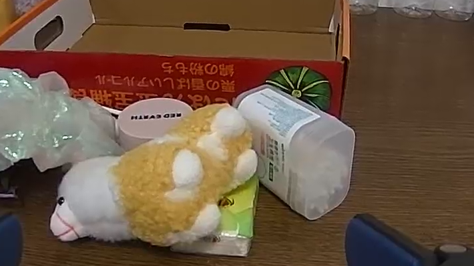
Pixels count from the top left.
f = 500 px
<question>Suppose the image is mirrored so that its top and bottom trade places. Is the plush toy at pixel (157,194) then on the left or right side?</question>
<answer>left</answer>
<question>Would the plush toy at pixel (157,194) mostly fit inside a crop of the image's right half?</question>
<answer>no</answer>
